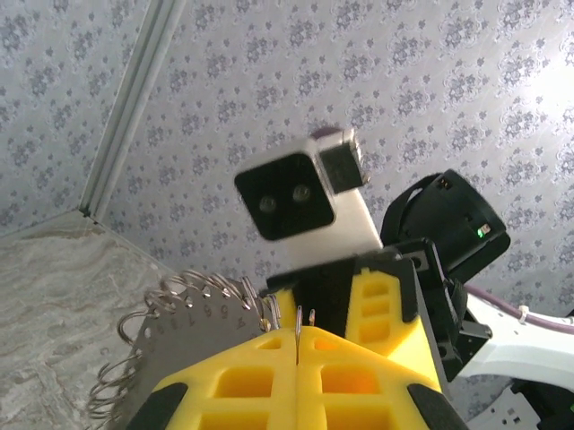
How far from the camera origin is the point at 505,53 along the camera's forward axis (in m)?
0.569

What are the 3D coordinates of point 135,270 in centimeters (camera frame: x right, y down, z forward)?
(-32.1, 11.3, 72.4)

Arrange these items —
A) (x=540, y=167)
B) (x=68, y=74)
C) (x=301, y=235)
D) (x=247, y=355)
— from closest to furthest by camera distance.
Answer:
(x=247, y=355) → (x=301, y=235) → (x=68, y=74) → (x=540, y=167)

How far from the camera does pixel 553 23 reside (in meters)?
0.543

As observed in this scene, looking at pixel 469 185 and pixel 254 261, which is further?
pixel 254 261

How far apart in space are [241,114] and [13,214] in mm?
461

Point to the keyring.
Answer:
[299,320]

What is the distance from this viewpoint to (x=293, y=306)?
165 mm

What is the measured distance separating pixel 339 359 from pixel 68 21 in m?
0.637

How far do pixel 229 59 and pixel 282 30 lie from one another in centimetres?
11.4

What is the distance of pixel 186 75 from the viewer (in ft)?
2.292

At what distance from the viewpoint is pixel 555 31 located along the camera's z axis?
0.546 metres

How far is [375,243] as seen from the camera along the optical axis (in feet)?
0.611

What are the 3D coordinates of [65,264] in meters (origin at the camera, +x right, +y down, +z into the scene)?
(-0.418, 0.091, 0.643)

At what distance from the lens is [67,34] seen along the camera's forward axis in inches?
20.56

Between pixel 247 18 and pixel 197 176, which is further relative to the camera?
pixel 197 176

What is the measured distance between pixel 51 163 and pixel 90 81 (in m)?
0.171

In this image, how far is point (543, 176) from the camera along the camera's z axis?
615mm
